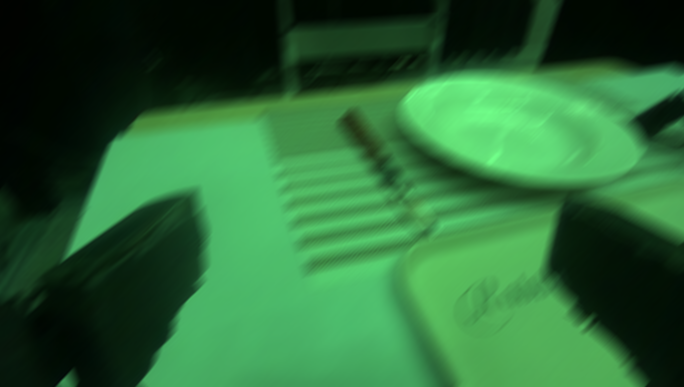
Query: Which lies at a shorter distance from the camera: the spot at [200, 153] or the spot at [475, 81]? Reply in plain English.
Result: The spot at [200, 153] sits closer.
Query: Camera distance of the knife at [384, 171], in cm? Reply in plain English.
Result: I'd estimate 31.5 cm.
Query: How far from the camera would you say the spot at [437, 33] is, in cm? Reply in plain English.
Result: Roughly 171.5 cm from the viewpoint.
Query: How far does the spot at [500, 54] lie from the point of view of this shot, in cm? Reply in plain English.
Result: About 244.9 cm.
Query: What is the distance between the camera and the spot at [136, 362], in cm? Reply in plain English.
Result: Somewhere near 6.3 cm.
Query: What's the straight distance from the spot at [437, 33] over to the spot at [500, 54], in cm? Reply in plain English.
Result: It's about 99.5 cm.
